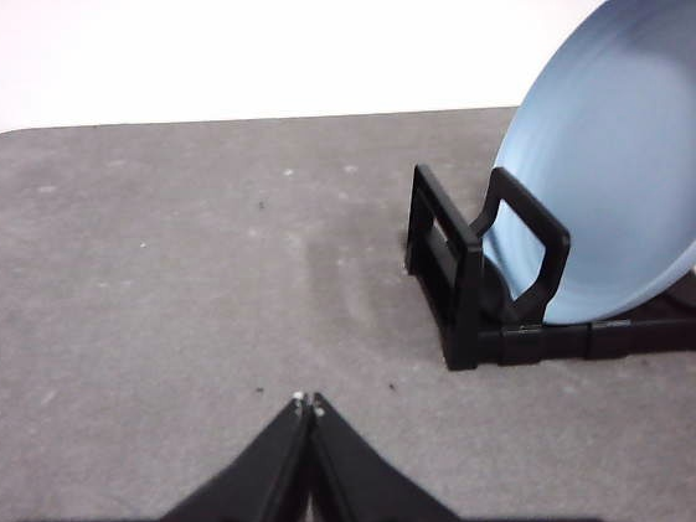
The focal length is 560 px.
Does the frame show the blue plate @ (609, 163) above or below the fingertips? above
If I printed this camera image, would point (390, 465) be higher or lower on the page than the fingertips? lower
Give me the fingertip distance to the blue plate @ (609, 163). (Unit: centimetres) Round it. 30 centimetres
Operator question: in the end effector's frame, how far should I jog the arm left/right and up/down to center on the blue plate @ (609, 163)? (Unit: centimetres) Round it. 18 centimetres right; 3 centimetres up
